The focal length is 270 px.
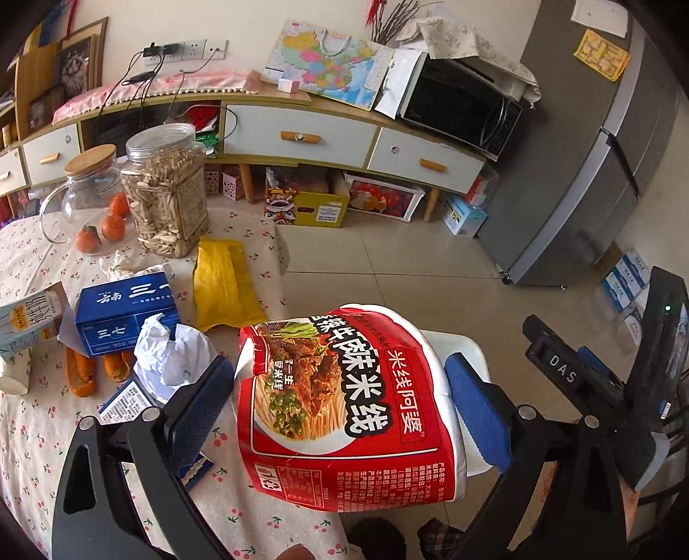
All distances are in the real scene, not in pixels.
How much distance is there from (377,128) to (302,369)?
33.43 inches

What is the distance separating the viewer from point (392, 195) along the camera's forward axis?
101.1cm

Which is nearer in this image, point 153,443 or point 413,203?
point 153,443

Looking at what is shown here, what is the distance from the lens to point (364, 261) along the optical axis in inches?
34.38

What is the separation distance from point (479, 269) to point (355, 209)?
0.591m

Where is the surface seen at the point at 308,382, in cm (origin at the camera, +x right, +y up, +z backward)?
(-1.2, -3.8, -9.9)

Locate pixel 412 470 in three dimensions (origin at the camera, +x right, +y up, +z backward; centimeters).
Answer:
(2.7, -6.8, -7.7)

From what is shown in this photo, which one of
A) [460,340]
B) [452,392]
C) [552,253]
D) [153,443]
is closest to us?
[153,443]

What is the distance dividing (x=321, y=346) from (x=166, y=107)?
101.0 centimetres

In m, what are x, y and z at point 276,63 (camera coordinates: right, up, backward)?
(-0.223, 0.786, -0.676)

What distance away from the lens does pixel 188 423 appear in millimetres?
67

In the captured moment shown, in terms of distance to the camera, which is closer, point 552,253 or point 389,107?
point 389,107

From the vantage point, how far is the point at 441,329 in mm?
768

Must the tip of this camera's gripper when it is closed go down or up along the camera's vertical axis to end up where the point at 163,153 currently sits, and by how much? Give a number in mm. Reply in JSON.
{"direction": "up", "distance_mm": 172}

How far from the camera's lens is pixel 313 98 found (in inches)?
28.80

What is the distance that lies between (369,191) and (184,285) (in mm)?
857

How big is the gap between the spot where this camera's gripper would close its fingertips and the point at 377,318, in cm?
2.6

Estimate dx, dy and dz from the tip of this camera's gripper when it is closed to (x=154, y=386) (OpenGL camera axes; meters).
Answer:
(-0.156, -0.051, -0.042)

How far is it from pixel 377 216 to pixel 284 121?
545mm

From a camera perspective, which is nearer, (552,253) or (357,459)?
(357,459)

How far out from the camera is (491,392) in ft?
0.251

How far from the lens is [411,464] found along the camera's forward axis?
0.078 m

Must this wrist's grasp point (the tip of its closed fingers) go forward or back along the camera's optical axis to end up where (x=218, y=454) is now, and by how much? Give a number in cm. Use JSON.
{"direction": "forward", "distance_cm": 4.6}

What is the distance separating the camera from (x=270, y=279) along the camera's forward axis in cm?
32.3

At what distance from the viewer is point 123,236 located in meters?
0.284

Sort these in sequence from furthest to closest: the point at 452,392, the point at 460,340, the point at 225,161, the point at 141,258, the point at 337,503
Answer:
the point at 225,161, the point at 460,340, the point at 141,258, the point at 452,392, the point at 337,503

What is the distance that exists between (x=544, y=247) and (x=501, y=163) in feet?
1.450
